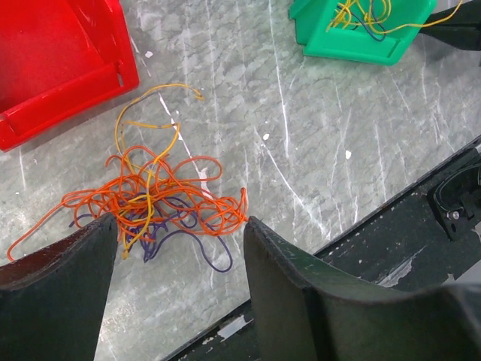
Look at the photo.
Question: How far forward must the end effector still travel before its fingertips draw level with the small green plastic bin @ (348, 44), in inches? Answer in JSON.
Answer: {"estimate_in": 9.5}

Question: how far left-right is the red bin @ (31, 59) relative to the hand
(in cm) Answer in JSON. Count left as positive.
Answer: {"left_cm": 13.3}

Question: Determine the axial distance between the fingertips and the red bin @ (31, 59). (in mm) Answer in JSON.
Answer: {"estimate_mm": 172}

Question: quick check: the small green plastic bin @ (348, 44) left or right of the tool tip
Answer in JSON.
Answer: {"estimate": "right"}

